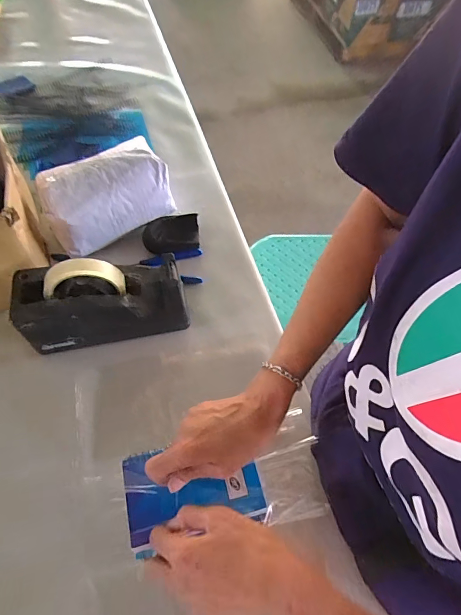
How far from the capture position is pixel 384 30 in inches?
75.33

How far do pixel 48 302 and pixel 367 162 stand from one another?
1.205ft

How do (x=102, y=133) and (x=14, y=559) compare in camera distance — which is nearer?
(x=14, y=559)

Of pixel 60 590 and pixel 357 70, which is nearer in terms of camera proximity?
pixel 60 590

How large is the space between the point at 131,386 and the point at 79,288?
13.5 centimetres

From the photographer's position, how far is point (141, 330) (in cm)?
51.7

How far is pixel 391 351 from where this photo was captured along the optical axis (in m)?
0.25

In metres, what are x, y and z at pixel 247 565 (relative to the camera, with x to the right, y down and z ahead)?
(0.013, 0.191, 0.293)

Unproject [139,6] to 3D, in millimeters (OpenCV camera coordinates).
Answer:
(-226, -750, 983)

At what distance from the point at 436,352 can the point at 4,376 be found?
49.0cm

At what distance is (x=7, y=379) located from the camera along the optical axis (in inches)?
19.48

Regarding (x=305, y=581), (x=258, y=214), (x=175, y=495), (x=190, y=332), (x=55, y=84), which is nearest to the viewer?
(x=305, y=581)

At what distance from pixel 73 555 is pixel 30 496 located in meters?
0.08

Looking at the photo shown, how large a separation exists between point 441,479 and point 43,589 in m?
0.40

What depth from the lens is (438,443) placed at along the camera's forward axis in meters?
0.21

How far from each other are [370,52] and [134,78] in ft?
5.58

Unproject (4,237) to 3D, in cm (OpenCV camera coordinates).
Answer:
(-25.4, -7.9, 44.4)

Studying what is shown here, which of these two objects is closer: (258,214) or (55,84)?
(55,84)

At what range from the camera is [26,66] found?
2.722 ft

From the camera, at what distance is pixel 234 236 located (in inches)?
24.31

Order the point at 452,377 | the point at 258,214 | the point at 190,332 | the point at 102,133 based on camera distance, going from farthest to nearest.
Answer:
the point at 258,214 > the point at 102,133 > the point at 190,332 > the point at 452,377

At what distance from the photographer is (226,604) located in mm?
287

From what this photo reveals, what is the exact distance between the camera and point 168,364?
1.664ft
